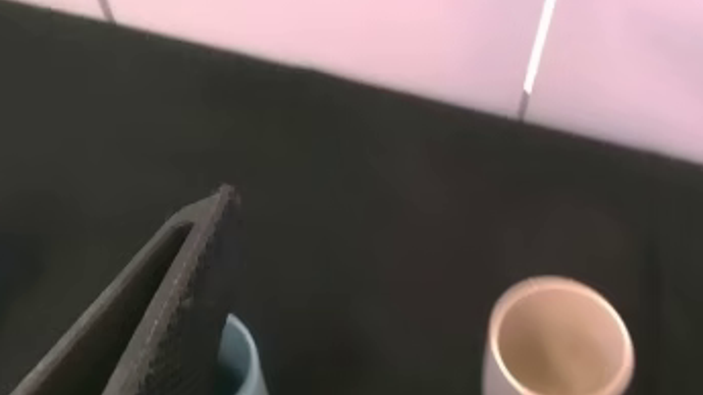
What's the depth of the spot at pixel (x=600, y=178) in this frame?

~55.7 cm.

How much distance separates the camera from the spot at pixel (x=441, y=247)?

~51.2 cm.

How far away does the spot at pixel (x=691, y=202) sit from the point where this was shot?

~54.0 cm.

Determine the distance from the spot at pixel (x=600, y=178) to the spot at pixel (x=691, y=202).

~8.2 cm.

